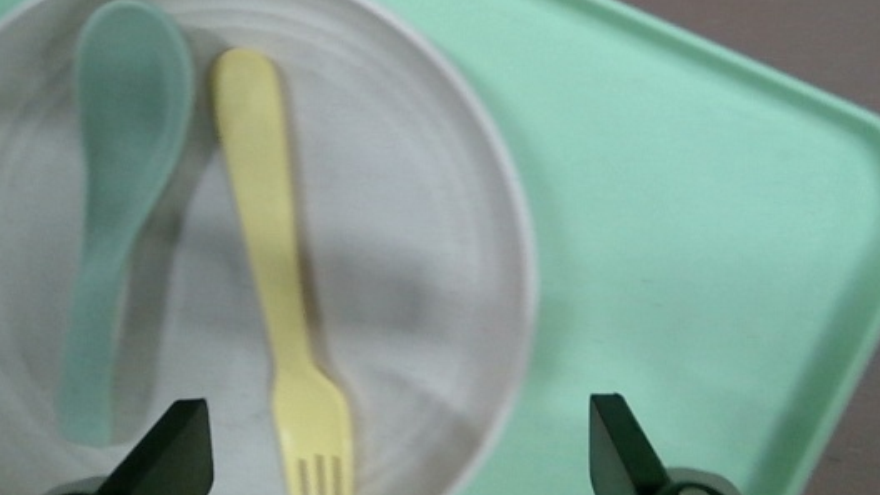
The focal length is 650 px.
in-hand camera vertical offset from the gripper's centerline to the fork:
0.8 inches up
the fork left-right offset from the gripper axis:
1.7 inches left
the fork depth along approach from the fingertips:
2.0 inches
